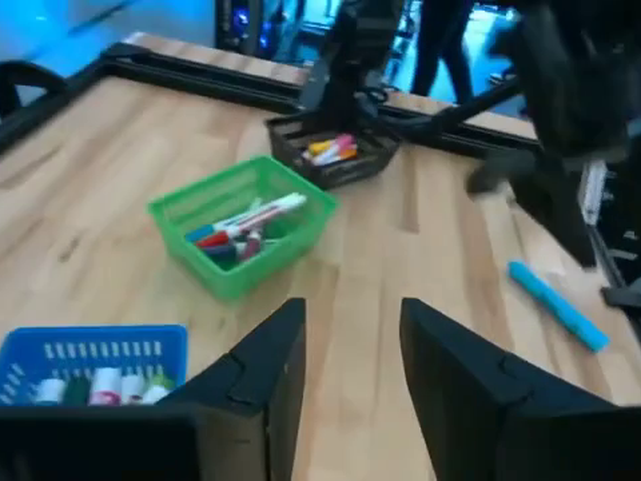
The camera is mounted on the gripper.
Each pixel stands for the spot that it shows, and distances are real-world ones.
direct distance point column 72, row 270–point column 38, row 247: 4.7 cm
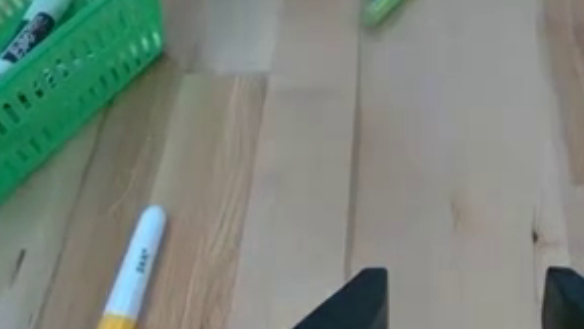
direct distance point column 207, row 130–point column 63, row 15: 11.8 cm
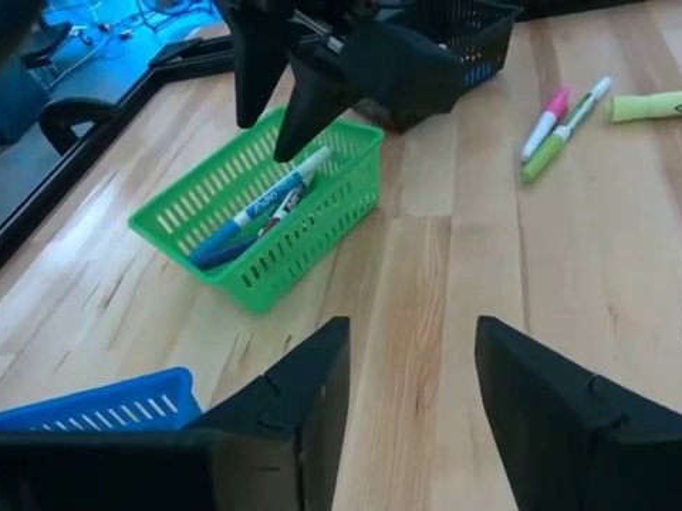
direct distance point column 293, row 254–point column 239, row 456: 25.8 cm
